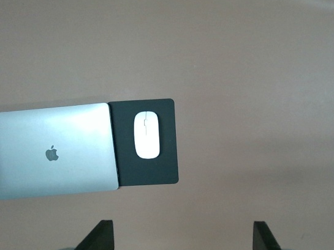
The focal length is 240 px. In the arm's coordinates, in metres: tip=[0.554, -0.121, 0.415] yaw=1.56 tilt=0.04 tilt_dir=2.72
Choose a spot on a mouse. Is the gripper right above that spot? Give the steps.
Mouse: pixel (147, 135)
Spot straight below the gripper: (191, 160)
Error right in the image ≈ -0.103 m
Error up in the image ≈ 0.063 m
Image right, in the arm's axes = (cos(yaw), sin(yaw)) = (cos(1.56), sin(1.56)) = (0.011, 1.000)
Image up, in the arm's axes = (-sin(yaw), cos(yaw)) = (-1.000, 0.011)
Move = error right × image right + error up × image up = -0.103 × (0.011, 1.000) + 0.063 × (-1.000, 0.011) = (-0.064, -0.102) m
Target = tip + move = (0.554, -0.121) + (-0.064, -0.102) = (0.490, -0.223) m
Distance to move = √((-0.064)² + (-0.102)²) = 0.120 m
Lined up (within 0.02 m)? 0.120 ≥ 0.02, so no
